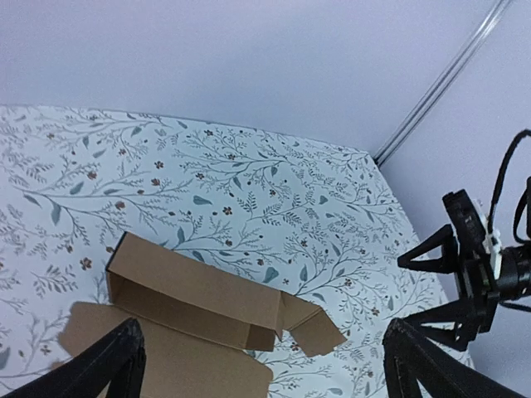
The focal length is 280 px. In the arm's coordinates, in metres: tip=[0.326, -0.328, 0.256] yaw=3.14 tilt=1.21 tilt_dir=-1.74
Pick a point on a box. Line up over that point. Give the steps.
Box: pixel (148, 283)
Spot straight below the gripper: (173, 377)
Offset right in the picture ≈ -0.046 m
Offset up in the picture ≈ 0.077 m
Picture right, in the arm's axes = (cos(yaw), sin(yaw)) = (cos(3.14), sin(3.14)) = (-1.000, 0.002)
Picture up, in the arm's axes = (-sin(yaw), cos(yaw)) = (-0.002, -1.000)
Move = offset right · picture right + offset up · picture up = -0.046 · (-1.000, 0.002) + 0.077 · (-0.002, -1.000) = (0.046, -0.077) m
Target = tip + move = (0.326, -0.328) + (0.046, -0.077) = (0.372, -0.405) m
Distance to move = √(0.046² + (-0.077)²) = 0.090 m
Already lined up (within 0.02 m)? 0.090 ≥ 0.02, so no
